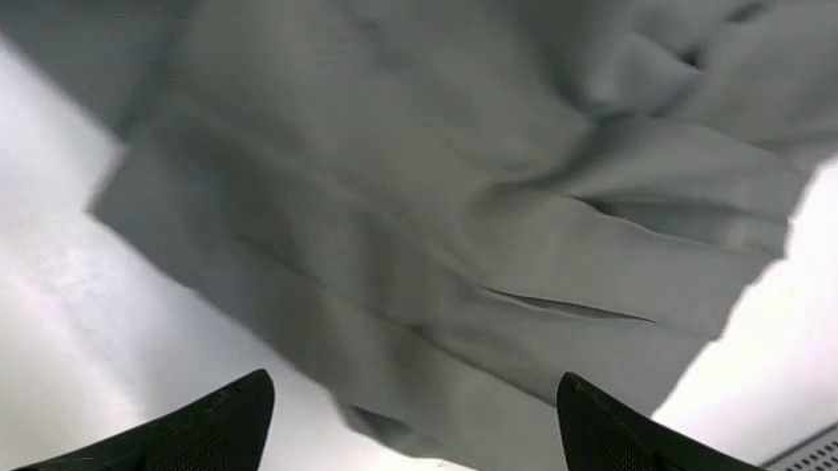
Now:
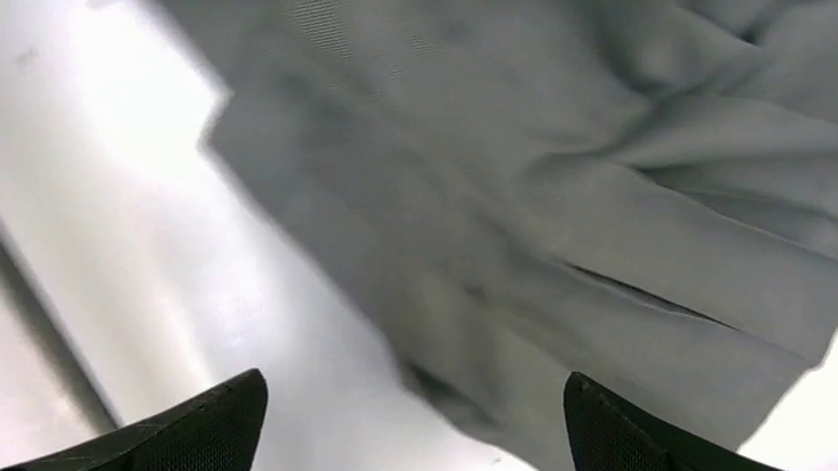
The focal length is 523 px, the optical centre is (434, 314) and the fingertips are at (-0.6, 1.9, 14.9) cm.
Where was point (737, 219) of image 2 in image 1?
[668, 229]
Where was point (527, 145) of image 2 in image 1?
[469, 176]
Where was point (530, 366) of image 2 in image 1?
[472, 386]
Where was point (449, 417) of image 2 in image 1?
[383, 440]
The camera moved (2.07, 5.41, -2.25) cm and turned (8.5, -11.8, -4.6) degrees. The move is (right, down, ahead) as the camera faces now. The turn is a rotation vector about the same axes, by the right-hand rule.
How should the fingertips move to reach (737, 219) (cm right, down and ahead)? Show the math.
Same point in image 1: (668, 229)
Lens distortion: small
Without the rotation = (668, 229) rotated by (-8.5, 11.8, 4.6) degrees = (813, 328)
Shift in y = 328 − 219 = 109 px
Pixels from centre = 328 − 314 = 14 px
Depth = (focal length × move down − pixels from centre × move ahead) / shift = (523 × 5.41 − 14 × (-2.25)) / 109 = (2829.43 − (-31.5)) / 109 = 2860.93 / 109 = 26.2 cm
Right of the camera ≈ 15.4 cm
Down from the camera ≈ -4.8 cm
From the fingertips = (right, down, depth) − fingertips = (15.4, -4.8, 26.2) − (-0.6, 1.9, 14.9) = (16.0, -6.7, 11.3) cm
Between the fingers? no
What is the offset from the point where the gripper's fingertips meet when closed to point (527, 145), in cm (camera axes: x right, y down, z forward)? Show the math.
Same point in image 1: (469, 176)
Lens distortion: small
Without the rotation = (469, 176) rotated by (-8.5, 11.8, 4.6) degrees = (586, 261)
Shift in y = 261 − 145 = 116 px
Pixels from centre = 261 − 314 = -53 px
Depth = (focal length × move down − pixels from centre × move ahead) / shift = (523 × 5.41 − (-53) × (-2.25)) / 116 = (2829.43 − 119.25) / 116 = 2710.18 / 116 = 23.4 cm
Right of the camera = (x − centre x) × depth / focal length = (527 − 434) × 23.4 / 523 = 4.2 cm
Down from the camera = (y − centre y) × depth / focal length = (145 − 314) × 23.4 / 523 = -7.6 cm
From the fingertips = (right, down, depth) − fingertips = (4.2, -7.6, 23.4) − (-0.6, 1.9, 14.9) = (4.8, -9.5, 8.5) cm
Between the fingers? no
